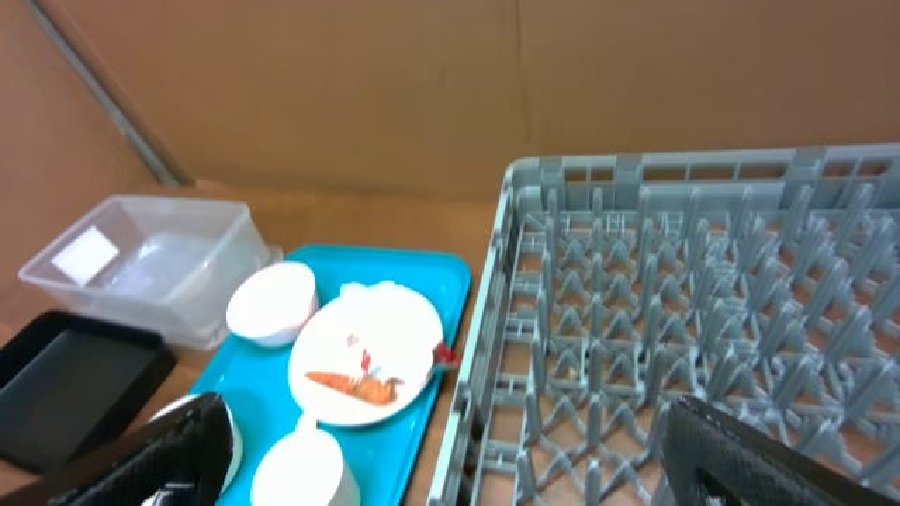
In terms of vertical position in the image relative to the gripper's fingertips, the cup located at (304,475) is further down.
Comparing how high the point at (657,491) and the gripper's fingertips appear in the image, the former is lower.
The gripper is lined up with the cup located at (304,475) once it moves 4.8 inches to the left and 10.4 inches down.
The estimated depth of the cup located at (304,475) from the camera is 15.2 inches.
